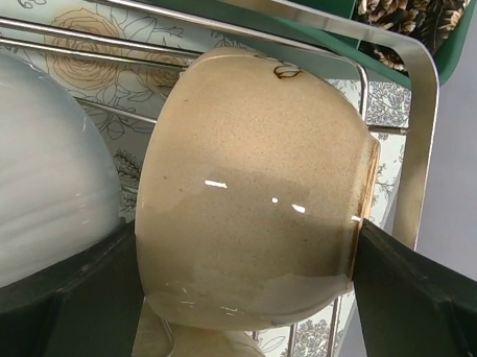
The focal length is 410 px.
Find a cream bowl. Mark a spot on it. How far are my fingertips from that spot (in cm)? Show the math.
Where the fingertips would meet: pixel (250, 226), depth ≈ 14.9 cm
Cream bowl: pixel (261, 159), depth ≈ 12.0 cm
Ahead = object depth - fingertip depth = 12.0 - 14.9 = -2.9 cm
Right of the fingertips ≈ 0.4 cm
Down from the fingertips ≈ -2.3 cm
Straight-line distance = √(ahead² + right² + down²) = √((-2.9)² + 0.4² + (-2.3)²) = 3.7 cm
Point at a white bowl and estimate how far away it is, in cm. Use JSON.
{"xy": [20, 184], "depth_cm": 10.0}
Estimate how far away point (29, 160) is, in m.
0.104
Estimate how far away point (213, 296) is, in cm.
12.6
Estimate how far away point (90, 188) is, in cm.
11.7
